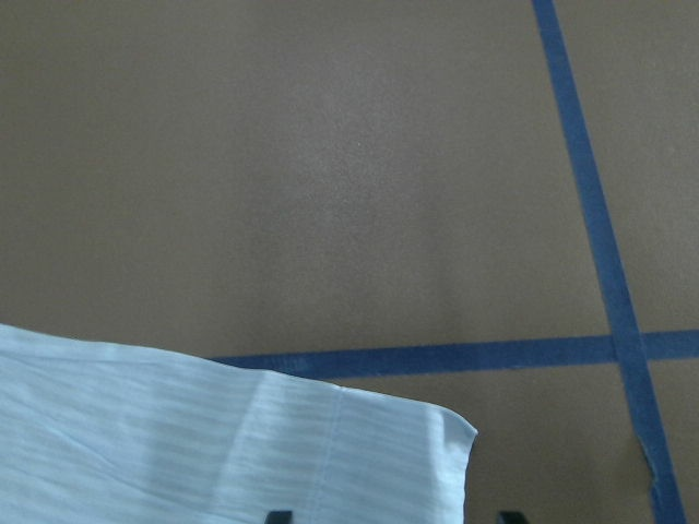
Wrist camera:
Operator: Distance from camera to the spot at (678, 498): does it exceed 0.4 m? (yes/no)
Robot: No
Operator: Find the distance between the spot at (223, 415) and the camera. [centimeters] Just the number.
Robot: 17.5
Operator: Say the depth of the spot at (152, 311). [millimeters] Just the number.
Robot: 191
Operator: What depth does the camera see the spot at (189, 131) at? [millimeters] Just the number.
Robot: 220
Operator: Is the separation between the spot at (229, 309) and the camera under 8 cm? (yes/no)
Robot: No
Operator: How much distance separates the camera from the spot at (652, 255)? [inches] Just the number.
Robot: 7.7
